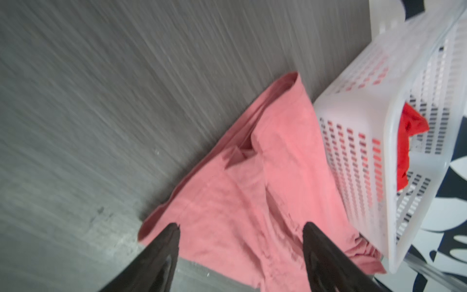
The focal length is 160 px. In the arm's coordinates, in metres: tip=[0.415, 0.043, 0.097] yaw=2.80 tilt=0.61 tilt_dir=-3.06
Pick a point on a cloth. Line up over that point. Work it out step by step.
Cloth: at (242, 205)
Going straight down, the gripper lands at: (196, 182)
Error right in the image ≈ 0.050 m
Error up in the image ≈ -0.039 m
Image right, in the arm's axes = (cos(yaw), sin(yaw)) = (cos(2.80), sin(2.80)) = (-0.942, 0.335)
Image up, in the arm's axes = (-sin(yaw), cos(yaw)) = (-0.335, -0.942)
Move = error right · image right + error up · image up = 0.050 · (-0.942, 0.335) + (-0.039) · (-0.335, -0.942) = (-0.034, 0.053) m
Goal = tip + move = (0.415, 0.043) + (-0.034, 0.053) = (0.381, 0.096) m
Distance to move = √((-0.034)² + 0.053²) = 0.063 m
Lined up before the move (within 0.02 m)? 0.063 ≥ 0.02, so no
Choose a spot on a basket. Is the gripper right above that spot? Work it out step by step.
Basket: at (411, 67)
Going straight down, the gripper lands at: (196, 182)
Error right in the image ≈ 0.151 m
Error up in the image ≈ 0.094 m
Image right, in the arm's axes = (cos(yaw), sin(yaw)) = (cos(2.80), sin(2.80)) = (-0.942, 0.335)
Image up, in the arm's axes = (-sin(yaw), cos(yaw)) = (-0.335, -0.942)
Move = error right · image right + error up · image up = 0.151 · (-0.942, 0.335) + 0.094 · (-0.335, -0.942) = (-0.174, -0.038) m
Goal = tip + move = (0.415, 0.043) + (-0.174, -0.038) = (0.241, 0.005) m
Distance to move = √((-0.174)² + (-0.038)²) = 0.178 m
Lined up (within 0.02 m)? 0.178 ≥ 0.02, so no
